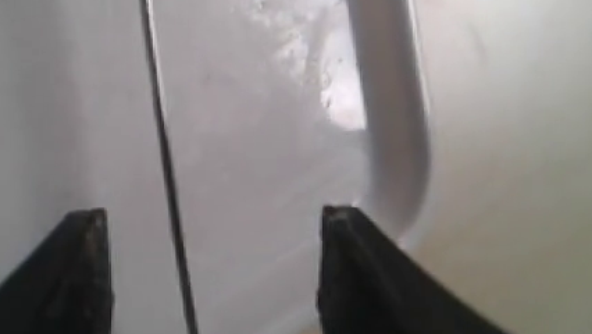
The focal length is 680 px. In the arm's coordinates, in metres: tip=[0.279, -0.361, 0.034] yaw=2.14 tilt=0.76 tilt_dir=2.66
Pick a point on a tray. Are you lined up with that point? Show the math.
Tray: pixel (378, 52)
Spot straight below the gripper: (92, 217)
Offset right in the image: about 0.099 m
Offset up in the image: about 0.038 m
Image right, in the arm's axes = (cos(yaw), sin(yaw)) = (cos(2.14), sin(2.14)) = (-0.539, 0.842)
Image up, in the arm's axes = (-sin(yaw), cos(yaw)) = (-0.842, -0.539)
Move = offset right * image right + offset up * image up = 0.099 * (-0.539, 0.842) + 0.038 * (-0.842, -0.539) = (-0.085, 0.063) m
Goal = tip + move = (0.279, -0.361) + (-0.085, 0.063) = (0.194, -0.298) m
Length of the move = sqrt((-0.085)^2 + 0.063^2) = 0.106 m
Lined up (within 0.02 m)? 0.106 >= 0.02, so no
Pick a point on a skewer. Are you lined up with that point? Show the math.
Skewer: pixel (159, 123)
Spot straight below the gripper: (92, 217)
Offset right in the image: about 0.018 m
Offset up in the image: about 0.021 m
Image right, in the arm's axes = (cos(yaw), sin(yaw)) = (cos(2.14), sin(2.14)) = (-0.539, 0.842)
Image up, in the arm's axes = (-sin(yaw), cos(yaw)) = (-0.842, -0.539)
Move = offset right * image right + offset up * image up = 0.018 * (-0.539, 0.842) + 0.021 * (-0.842, -0.539) = (-0.027, 0.004) m
Goal = tip + move = (0.279, -0.361) + (-0.027, 0.004) = (0.252, -0.357) m
Length of the move = sqrt((-0.027)^2 + 0.004^2) = 0.027 m
Lined up (within 0.02 m)? 0.027 >= 0.02, so no
